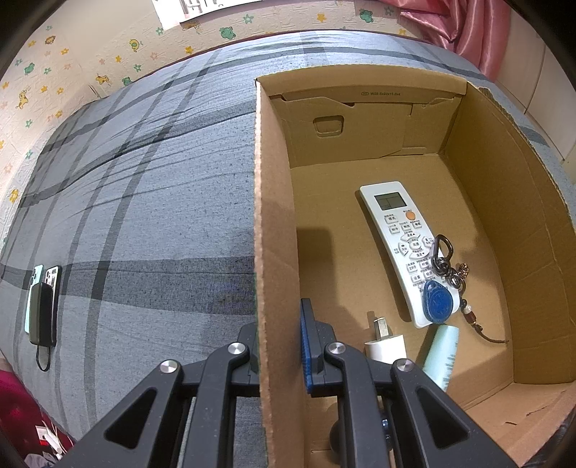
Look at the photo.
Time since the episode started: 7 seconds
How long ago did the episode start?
The episode started 7 seconds ago.
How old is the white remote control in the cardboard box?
Can't tell from the photo.
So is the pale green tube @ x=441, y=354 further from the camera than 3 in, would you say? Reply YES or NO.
YES.
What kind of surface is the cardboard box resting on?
It is resting on a grey-blue cloth with a dark plaid pattern.
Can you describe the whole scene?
An open cardboard box stands on a grey-blue plaid cloth, with a white remote control, a blue key fob, a white plug and a pale tube inside it. Black gripper fingers reach in from the bottom of the view, and more small devices lie on the cloth to the left.
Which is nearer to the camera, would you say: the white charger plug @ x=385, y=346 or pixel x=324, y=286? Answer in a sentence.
Looking at the white charger plug @ x=385, y=346 and pixel x=324, y=286, what sits nearer the lens is the white charger plug @ x=385, y=346.
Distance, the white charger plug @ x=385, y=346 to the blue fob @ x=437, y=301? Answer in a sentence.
The segment joining the white charger plug @ x=385, y=346 and the blue fob @ x=437, y=301 has a length of 2 in.
